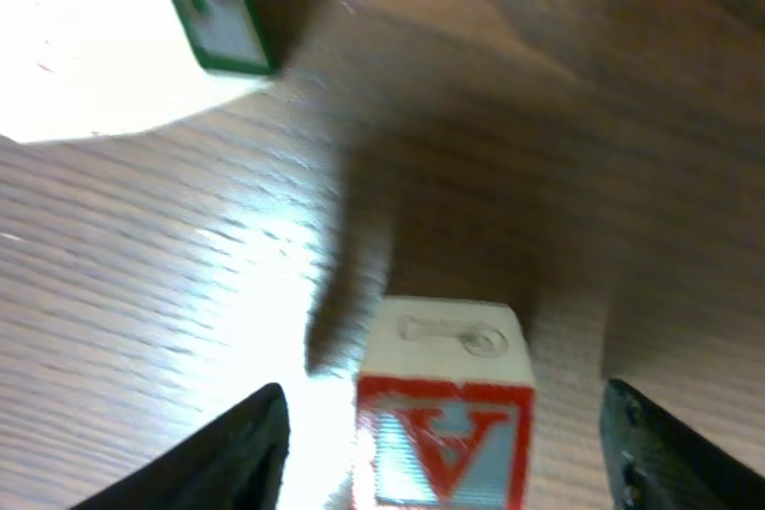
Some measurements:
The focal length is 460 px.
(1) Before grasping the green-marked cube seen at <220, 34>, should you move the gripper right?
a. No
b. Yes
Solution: a
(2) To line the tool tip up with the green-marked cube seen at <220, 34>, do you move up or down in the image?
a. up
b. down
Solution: a
